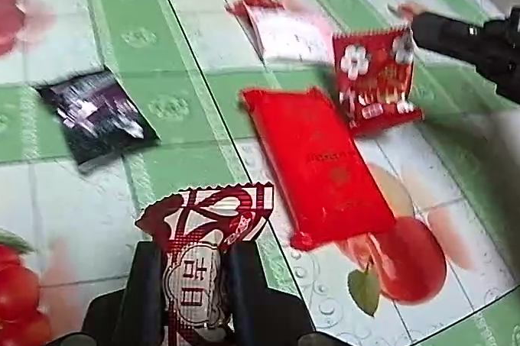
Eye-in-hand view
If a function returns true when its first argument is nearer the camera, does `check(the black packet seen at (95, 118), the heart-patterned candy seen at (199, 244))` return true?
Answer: no
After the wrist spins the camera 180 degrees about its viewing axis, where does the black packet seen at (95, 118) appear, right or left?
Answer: right
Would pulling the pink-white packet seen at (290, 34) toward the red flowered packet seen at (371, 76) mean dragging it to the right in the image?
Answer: yes
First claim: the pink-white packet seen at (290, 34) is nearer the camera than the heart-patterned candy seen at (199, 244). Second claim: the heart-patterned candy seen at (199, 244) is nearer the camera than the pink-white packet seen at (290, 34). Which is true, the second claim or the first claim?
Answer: the second claim
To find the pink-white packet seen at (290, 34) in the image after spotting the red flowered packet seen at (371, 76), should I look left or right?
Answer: left
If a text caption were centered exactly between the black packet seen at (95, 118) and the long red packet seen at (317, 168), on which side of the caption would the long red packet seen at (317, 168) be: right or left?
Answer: right
